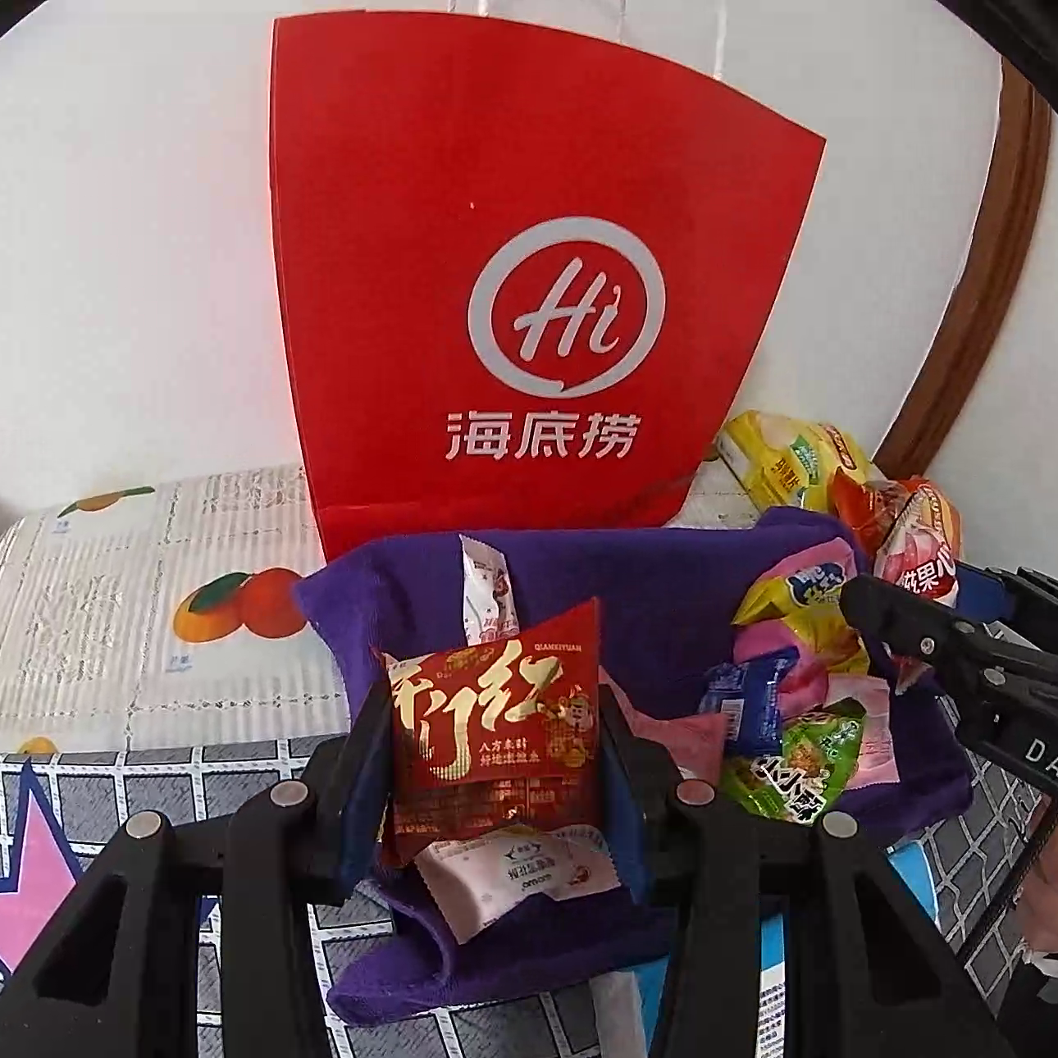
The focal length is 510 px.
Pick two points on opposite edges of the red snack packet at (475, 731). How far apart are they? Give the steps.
True size ≈ 4.1 cm
Endpoints: (394, 731), (598, 731)
Size in the image = 598 - 394 = 204 px
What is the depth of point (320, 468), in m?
0.222
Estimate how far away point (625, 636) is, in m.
0.265
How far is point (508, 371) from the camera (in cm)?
20.1
